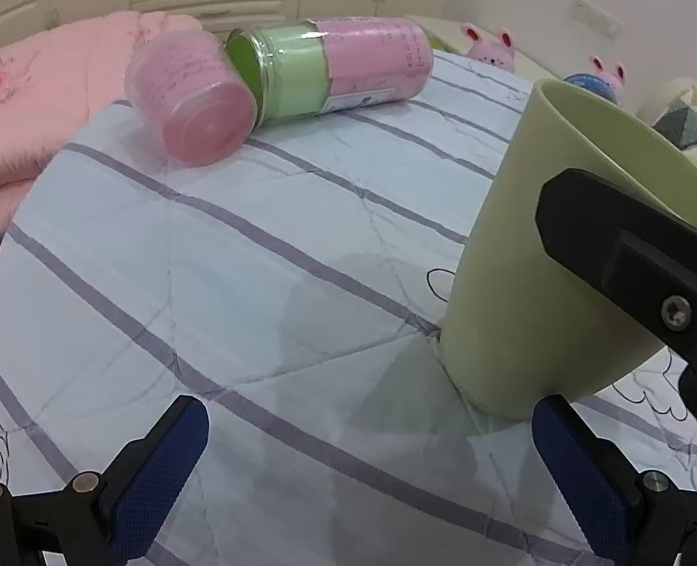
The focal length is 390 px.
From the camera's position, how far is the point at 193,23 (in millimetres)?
1049

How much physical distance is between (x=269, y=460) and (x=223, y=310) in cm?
6.1

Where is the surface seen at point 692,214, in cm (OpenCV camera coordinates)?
(11.1, -2.3, 8.9)

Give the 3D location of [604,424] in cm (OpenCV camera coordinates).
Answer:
(11.0, 6.1, 13.5)

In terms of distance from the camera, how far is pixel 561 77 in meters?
1.175

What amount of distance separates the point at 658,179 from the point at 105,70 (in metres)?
0.968

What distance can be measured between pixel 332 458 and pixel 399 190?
145 millimetres

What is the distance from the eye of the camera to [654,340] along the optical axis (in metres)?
0.074

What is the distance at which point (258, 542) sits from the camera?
3.84 inches

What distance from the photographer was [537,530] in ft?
0.349

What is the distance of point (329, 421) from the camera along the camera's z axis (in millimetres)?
127

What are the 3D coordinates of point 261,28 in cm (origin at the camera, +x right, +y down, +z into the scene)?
(-5.3, -14.9, 19.2)

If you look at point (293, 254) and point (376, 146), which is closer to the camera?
point (293, 254)

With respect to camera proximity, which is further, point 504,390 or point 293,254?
point 293,254

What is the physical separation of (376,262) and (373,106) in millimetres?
148

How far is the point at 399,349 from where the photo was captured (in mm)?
149

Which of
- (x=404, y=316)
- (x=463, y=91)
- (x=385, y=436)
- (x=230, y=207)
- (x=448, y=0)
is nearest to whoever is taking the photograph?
(x=385, y=436)

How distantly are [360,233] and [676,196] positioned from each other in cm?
13.7

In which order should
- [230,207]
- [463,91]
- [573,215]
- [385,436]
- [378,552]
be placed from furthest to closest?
[463,91] > [230,207] > [385,436] > [378,552] > [573,215]

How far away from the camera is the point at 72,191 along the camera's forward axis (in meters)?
0.180

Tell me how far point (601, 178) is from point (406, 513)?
0.359 ft

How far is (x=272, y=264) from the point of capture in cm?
16.5

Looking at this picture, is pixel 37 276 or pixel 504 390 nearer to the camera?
pixel 504 390
